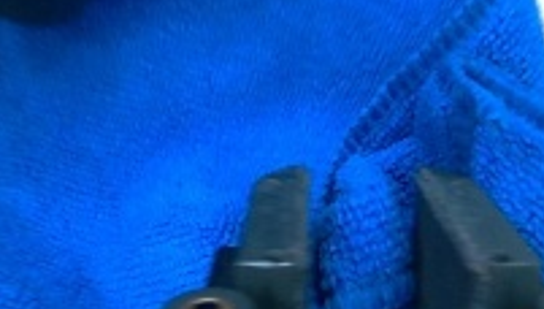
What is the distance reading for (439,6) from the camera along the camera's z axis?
0.126m

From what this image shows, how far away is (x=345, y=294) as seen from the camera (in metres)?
0.088

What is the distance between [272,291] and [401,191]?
0.034m

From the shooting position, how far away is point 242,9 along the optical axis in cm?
14.3

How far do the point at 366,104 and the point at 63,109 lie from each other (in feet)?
0.235

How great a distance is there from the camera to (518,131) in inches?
3.40

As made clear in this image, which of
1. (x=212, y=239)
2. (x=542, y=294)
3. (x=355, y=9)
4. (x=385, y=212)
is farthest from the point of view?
(x=355, y=9)

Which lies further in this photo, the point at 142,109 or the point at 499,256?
the point at 142,109

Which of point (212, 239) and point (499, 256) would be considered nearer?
point (499, 256)

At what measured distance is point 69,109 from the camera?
143 millimetres

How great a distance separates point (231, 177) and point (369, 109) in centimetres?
3.4

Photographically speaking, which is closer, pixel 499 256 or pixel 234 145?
pixel 499 256

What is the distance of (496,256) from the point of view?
0.070m

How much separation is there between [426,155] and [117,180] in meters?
0.067

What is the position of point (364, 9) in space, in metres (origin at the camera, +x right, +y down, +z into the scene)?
(0.022, -0.034, 0.138)

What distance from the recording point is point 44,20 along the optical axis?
0.119 metres

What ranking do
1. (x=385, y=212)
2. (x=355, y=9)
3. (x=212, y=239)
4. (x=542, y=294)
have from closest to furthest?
1. (x=542, y=294)
2. (x=385, y=212)
3. (x=212, y=239)
4. (x=355, y=9)

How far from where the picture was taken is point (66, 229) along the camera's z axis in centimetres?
11.9

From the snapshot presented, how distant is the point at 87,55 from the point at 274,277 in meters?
0.091

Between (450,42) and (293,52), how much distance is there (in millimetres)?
42

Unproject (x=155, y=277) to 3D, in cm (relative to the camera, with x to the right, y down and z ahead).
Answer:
(-2.1, 2.3, 11.1)

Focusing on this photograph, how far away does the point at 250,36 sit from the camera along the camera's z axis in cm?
13.7

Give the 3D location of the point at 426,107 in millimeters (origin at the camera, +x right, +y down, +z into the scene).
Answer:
(27, -8, 100)
